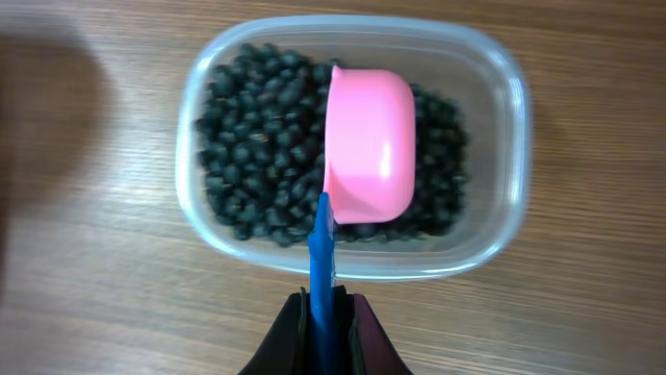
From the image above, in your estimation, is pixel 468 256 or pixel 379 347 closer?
pixel 379 347

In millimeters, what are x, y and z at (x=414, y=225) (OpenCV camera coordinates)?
(47, 21, 186)

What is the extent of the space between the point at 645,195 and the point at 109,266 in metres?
0.36

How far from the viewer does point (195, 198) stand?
156mm

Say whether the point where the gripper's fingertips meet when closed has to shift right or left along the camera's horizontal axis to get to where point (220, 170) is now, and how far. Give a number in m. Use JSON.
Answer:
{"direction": "left", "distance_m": 0.051}

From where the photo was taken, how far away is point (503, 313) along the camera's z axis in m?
0.21

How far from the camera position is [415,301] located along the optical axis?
0.715 ft

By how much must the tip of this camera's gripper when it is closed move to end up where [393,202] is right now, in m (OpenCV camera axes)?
(0.026, -0.029, 0.040)

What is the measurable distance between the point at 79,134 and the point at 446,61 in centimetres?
25.0

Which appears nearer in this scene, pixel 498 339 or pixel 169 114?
pixel 498 339

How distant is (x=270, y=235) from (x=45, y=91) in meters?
0.22

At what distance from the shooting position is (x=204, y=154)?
6.18 inches

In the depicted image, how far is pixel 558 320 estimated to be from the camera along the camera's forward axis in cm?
21.2

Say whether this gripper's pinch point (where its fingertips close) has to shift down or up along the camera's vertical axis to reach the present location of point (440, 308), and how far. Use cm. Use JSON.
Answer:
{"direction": "down", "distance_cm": 4.4}

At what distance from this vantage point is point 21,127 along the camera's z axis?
243 millimetres

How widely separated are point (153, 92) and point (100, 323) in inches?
6.47

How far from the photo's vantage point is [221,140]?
160 mm

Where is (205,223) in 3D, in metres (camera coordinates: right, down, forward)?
(-0.057, 0.017, 0.155)

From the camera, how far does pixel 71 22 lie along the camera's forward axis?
24.7cm

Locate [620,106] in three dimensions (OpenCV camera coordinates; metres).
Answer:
(0.191, -0.053, 0.219)

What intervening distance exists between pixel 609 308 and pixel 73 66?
1.315 feet

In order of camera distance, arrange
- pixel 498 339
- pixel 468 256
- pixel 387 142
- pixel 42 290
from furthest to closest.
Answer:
pixel 42 290
pixel 498 339
pixel 468 256
pixel 387 142

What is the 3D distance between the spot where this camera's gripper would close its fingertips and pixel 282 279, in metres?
0.14

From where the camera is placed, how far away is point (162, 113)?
0.778 feet

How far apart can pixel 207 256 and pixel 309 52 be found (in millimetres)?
148

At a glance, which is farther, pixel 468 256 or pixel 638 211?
pixel 638 211

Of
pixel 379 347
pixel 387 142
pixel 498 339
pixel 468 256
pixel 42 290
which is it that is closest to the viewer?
pixel 379 347
